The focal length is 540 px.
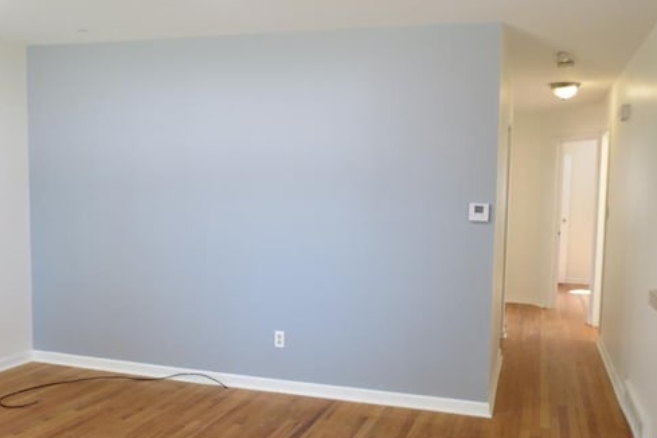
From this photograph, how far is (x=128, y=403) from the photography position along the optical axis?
11.7 feet

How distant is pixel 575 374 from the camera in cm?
412

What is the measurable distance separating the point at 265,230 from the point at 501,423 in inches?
77.5

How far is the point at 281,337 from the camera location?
12.3ft

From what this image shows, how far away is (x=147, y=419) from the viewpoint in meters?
3.31

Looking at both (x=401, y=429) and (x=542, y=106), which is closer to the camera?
(x=401, y=429)

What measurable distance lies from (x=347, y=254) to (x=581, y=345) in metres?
2.82

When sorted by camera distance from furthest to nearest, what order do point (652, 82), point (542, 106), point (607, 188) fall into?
1. point (542, 106)
2. point (607, 188)
3. point (652, 82)

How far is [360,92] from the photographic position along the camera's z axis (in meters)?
3.52

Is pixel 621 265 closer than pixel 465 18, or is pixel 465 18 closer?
pixel 465 18

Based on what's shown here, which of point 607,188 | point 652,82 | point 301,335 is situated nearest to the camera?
point 652,82

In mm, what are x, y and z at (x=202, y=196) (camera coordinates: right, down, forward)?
(-885, -154, 3918)

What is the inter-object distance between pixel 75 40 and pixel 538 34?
128 inches

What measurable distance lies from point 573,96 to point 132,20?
12.9 feet

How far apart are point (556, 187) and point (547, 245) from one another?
74cm

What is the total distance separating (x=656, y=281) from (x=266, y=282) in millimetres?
2391

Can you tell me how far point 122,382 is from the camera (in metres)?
3.99

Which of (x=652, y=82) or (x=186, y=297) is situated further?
(x=186, y=297)

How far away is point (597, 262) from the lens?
550 centimetres

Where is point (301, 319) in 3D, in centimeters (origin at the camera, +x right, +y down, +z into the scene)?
(-18, 68, 371)

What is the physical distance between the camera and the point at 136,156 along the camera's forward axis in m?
4.09

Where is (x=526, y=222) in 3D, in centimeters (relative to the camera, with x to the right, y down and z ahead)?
(257, 4, 690)

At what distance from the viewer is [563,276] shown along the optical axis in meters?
8.57
